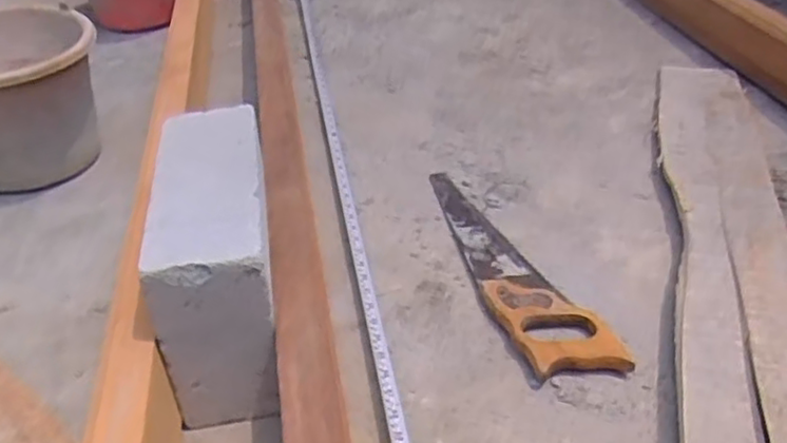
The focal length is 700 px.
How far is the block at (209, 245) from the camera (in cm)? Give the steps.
Edges: (191, 112), (213, 426)
Real size ≈ 32.2 cm
Size in the image = √((213 - 191)² + (426 - 112)²) = 315 px
Distance = focal length · real size / size in the image = 700 · 32.2 / 315 = 71.6 cm
